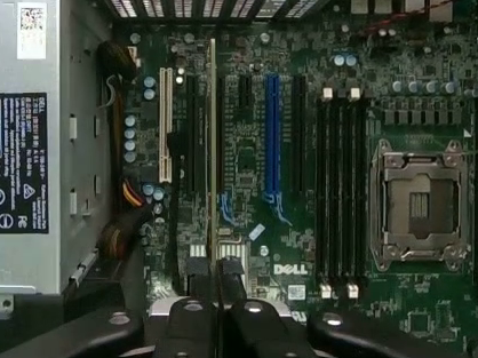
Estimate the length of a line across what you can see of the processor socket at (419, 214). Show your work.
Real size ≈ 8.3 cm
Edges: (419, 152), (419, 260)
Size in the image = 260 - 152 = 108 px
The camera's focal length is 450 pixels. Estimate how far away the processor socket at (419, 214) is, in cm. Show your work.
Distance = focal length * real size / size in the image = 450 * 8.3 / 108 = 34.6 cm
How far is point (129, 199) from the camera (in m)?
0.317
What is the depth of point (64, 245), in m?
0.213
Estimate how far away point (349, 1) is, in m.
0.338
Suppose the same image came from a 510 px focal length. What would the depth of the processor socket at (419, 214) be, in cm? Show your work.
Distance = focal length * real size / size in the image = 510 * 8.3 / 108 = 39.2 cm
